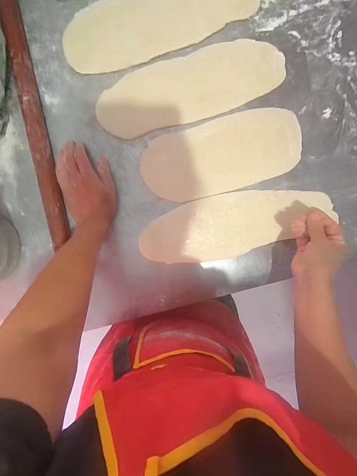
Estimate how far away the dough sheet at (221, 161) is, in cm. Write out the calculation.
Edges: (142, 178), (301, 130)
Physical size ≈ 30.3 cm
Size in pixels = √((301 - 142)² + (178 - 130)²) = 166 px
Focal length ≈ 230 px
Depth = focal length × physical size / size in pixels = 230 × 30.3 / 166 = 42.0 cm
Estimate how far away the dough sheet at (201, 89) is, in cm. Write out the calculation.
Edges: (96, 117), (285, 57)
Physical size ≈ 34.9 cm
Size in pixels = √((285 - 96)² + (117 - 57)²) = 198 px
Depth = focal length × physical size / size in pixels = 230 × 34.9 / 198 = 40.5 cm
